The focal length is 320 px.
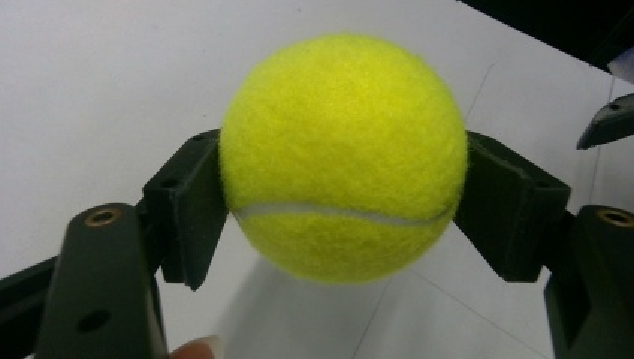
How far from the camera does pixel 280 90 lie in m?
0.08

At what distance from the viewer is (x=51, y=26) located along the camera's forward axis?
20.5 cm

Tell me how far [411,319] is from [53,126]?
0.21 metres

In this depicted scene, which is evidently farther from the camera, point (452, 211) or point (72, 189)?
point (72, 189)

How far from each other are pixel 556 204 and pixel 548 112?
0.701ft

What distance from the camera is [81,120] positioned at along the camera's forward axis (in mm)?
177

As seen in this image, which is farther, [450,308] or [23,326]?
[450,308]

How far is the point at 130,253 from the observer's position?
6.2 cm

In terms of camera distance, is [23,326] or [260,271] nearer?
[23,326]

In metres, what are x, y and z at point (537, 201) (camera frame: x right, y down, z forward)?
(0.052, 0.005, 0.075)

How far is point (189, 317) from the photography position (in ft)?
0.46

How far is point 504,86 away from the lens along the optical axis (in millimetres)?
249

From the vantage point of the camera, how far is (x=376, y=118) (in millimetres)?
72

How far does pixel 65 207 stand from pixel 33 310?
0.11 metres

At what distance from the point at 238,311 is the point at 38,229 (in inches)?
3.94

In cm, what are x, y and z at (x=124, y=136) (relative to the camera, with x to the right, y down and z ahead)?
(-10.5, -2.3, 17.7)

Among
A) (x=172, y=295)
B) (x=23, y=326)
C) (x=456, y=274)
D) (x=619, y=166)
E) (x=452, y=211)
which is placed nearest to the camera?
(x=23, y=326)

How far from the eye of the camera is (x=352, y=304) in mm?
156

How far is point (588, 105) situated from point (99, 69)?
351mm

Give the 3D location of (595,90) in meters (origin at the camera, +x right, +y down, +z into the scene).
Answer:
(0.229, -0.072, 0.262)

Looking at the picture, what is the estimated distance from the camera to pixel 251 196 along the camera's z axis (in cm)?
8.2

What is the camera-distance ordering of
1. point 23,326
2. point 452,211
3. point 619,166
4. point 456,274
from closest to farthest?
point 23,326, point 452,211, point 456,274, point 619,166

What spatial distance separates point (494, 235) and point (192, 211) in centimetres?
7.9
